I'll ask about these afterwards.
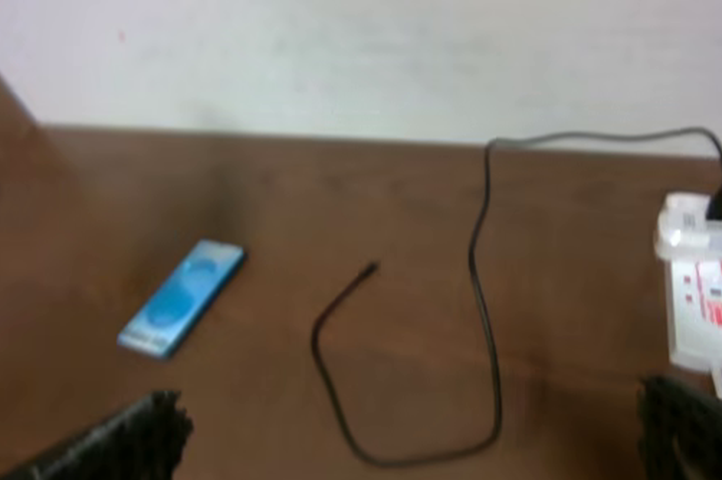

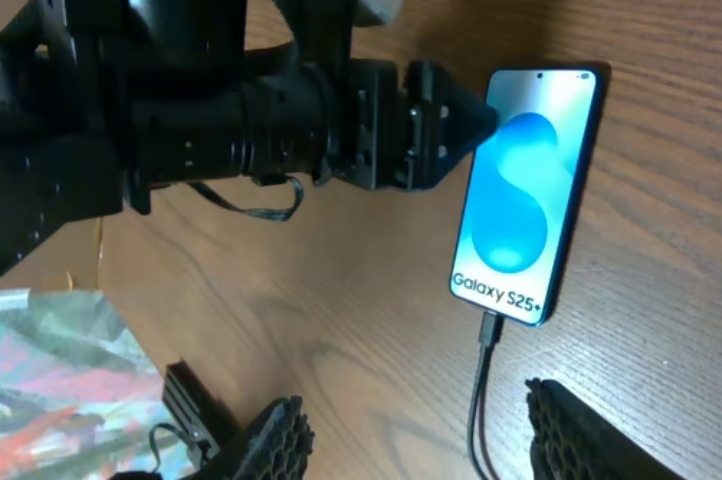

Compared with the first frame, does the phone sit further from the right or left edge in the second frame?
Left
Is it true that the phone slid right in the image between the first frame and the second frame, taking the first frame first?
Yes
